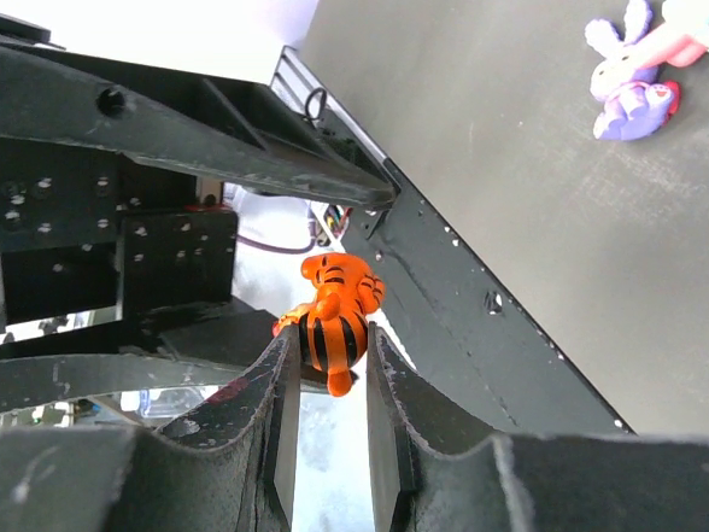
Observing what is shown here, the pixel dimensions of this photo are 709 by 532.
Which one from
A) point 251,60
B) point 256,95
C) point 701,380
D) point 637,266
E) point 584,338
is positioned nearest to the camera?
point 256,95

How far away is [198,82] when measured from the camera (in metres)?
0.159

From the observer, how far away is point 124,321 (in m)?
0.173

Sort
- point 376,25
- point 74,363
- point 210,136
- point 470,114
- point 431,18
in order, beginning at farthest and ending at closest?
point 376,25 → point 431,18 → point 470,114 → point 74,363 → point 210,136

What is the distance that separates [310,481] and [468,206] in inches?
14.06

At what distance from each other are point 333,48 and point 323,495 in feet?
1.824

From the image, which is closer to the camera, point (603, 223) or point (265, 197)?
point (603, 223)

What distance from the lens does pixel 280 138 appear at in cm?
16.9

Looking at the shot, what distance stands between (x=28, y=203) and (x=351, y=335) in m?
0.105

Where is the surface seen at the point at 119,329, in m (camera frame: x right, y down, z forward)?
(-0.084, 0.023, 0.167)

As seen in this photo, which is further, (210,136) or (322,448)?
(322,448)

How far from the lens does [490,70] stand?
39.7 centimetres

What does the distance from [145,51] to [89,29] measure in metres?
0.072

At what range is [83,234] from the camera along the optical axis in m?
0.155

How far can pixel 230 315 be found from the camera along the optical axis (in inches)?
7.45

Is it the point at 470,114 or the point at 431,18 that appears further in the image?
the point at 431,18

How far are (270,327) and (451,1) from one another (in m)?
0.394

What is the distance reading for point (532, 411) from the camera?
13.22 inches

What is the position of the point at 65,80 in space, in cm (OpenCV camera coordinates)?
(-7.3, -4.7, 11.8)

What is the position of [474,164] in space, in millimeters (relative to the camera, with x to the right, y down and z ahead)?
(102, -86, 404)

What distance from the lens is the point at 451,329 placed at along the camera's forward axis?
405 mm

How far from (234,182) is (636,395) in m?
0.273

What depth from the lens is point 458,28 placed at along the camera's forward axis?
432 millimetres
